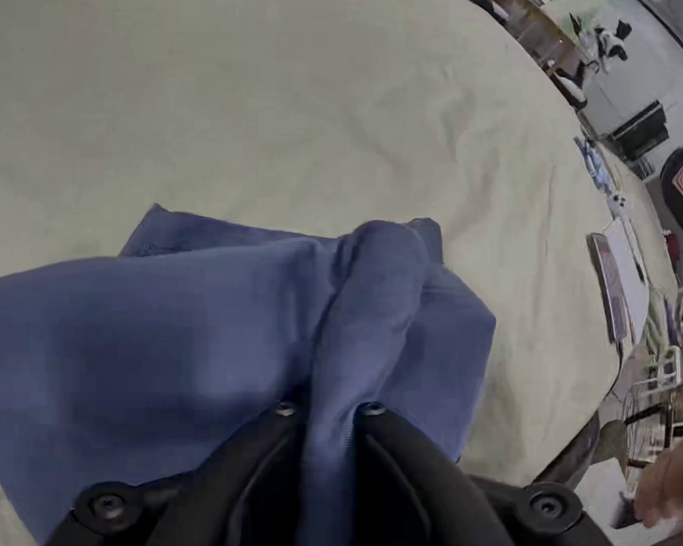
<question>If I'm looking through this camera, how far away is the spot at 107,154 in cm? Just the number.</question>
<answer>13.0</answer>
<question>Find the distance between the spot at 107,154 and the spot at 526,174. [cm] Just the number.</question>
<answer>40.3</answer>
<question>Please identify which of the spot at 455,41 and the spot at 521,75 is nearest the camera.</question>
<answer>spot at 455,41</answer>
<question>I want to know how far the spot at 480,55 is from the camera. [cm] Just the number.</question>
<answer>38.6</answer>
